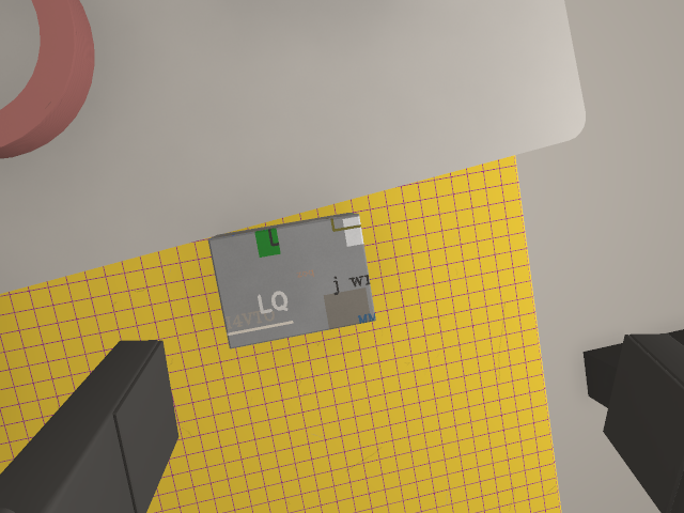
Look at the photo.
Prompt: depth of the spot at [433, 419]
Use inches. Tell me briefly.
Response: Somewhere near 11.1 inches.

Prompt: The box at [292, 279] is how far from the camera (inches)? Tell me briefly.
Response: About 9.0 inches.

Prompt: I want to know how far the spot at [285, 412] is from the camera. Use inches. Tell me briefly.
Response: Somewhere near 10.6 inches.

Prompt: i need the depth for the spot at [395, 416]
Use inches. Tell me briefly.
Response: 11.0 inches from the camera.

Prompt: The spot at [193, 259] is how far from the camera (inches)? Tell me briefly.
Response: The depth is 10.1 inches.

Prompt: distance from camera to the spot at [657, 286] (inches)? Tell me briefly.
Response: The depth is 52.7 inches.

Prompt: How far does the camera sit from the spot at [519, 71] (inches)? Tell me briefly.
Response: Somewhere near 10.5 inches.

